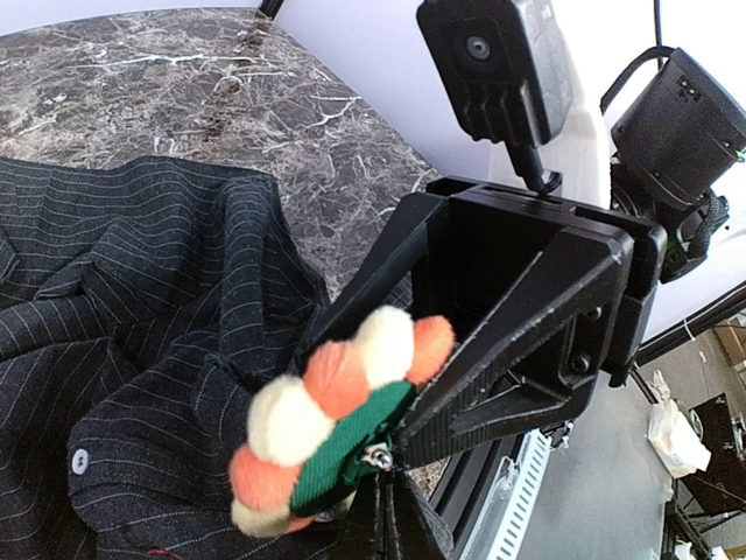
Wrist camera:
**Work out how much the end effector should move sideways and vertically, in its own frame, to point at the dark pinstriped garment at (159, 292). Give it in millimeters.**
The gripper should go 143 millimeters left and 21 millimeters down.

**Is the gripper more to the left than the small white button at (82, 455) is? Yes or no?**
No.

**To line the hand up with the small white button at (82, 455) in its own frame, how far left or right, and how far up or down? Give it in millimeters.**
The in-plane displacement from the gripper axis to the small white button at (82, 455) amounts to 121 millimeters left and 31 millimeters down.

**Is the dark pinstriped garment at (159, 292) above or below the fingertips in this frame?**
The dark pinstriped garment at (159, 292) appears above the fingertips in the frame.

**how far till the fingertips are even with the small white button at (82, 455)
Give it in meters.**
0.022 meters ahead.

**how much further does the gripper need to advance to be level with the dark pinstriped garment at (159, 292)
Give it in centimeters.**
15.6 centimeters more.

